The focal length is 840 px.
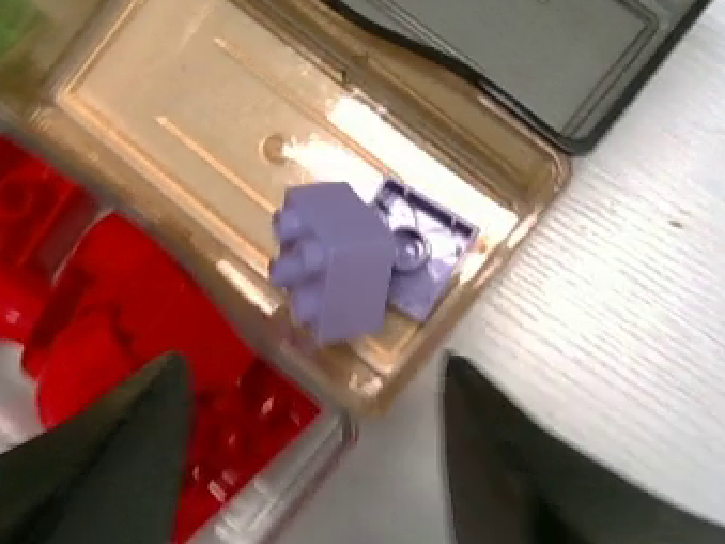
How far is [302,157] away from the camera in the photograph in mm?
273

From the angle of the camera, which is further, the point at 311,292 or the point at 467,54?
the point at 467,54

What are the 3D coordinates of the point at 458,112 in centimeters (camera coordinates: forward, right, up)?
(25.4, 2.9, 4.8)

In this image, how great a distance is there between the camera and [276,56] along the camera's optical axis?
10.85 inches

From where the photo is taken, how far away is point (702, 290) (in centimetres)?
25.7

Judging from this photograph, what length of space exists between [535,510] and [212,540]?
0.679 feet

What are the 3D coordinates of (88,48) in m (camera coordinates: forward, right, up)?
(0.283, -0.093, 0.076)

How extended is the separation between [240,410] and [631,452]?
0.393ft

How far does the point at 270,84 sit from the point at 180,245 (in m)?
0.073

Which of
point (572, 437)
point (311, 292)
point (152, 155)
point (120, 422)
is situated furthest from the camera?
point (152, 155)

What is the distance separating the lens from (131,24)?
0.927ft

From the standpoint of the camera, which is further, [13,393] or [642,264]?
[13,393]

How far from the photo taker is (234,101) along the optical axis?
0.277m

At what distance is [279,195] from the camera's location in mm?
273

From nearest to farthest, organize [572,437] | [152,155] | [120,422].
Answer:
[120,422] < [572,437] < [152,155]

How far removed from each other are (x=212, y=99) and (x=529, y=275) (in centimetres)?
11.8

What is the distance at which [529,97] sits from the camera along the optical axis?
264 mm

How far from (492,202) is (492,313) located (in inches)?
1.38

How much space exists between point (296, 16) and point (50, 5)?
0.076m

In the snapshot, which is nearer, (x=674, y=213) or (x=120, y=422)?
(x=120, y=422)

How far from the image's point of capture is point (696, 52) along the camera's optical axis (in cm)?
26.2

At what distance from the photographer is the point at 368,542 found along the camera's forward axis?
26.4 cm

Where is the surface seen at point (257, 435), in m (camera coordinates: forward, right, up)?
(0.239, -0.030, -0.047)
